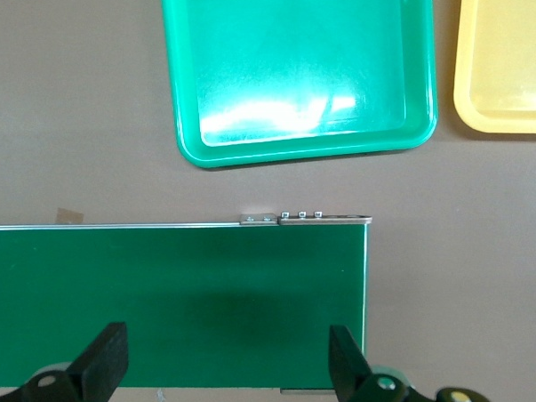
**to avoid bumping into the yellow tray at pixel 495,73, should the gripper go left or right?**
left

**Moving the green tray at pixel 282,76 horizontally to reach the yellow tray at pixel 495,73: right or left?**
right

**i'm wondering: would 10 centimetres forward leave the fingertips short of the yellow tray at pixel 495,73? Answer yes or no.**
yes

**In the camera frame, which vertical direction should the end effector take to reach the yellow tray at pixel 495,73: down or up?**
up

